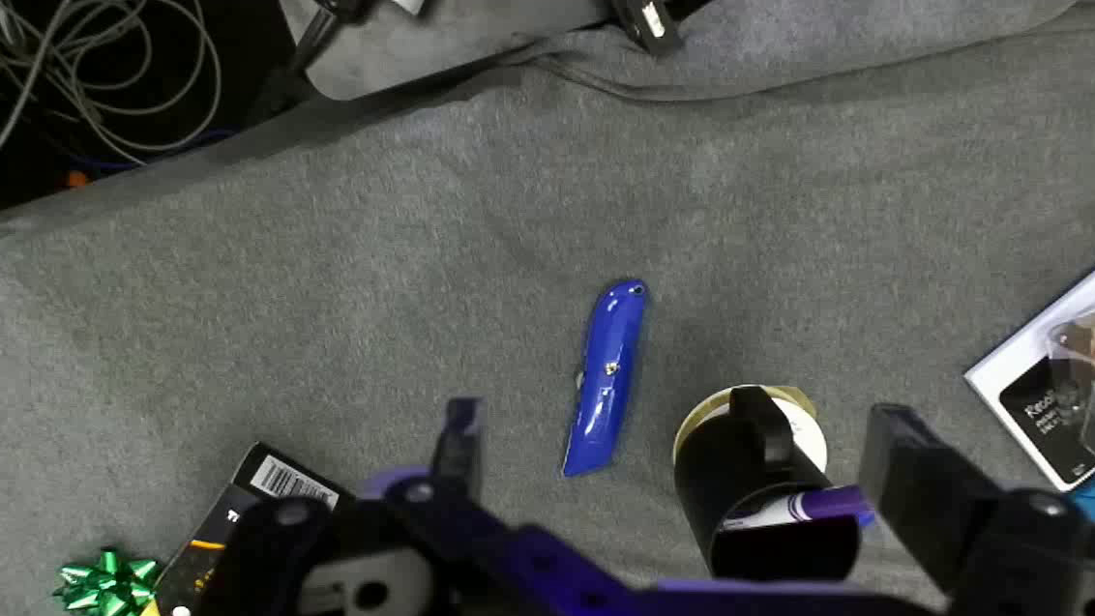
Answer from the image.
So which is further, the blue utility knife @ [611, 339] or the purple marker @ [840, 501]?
The blue utility knife, it's more distant.
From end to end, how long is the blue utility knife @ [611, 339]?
My estimate is 130 mm.
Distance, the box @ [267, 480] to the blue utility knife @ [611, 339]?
It comes to 232 mm.
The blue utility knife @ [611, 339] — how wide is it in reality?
Approximately 32 mm.
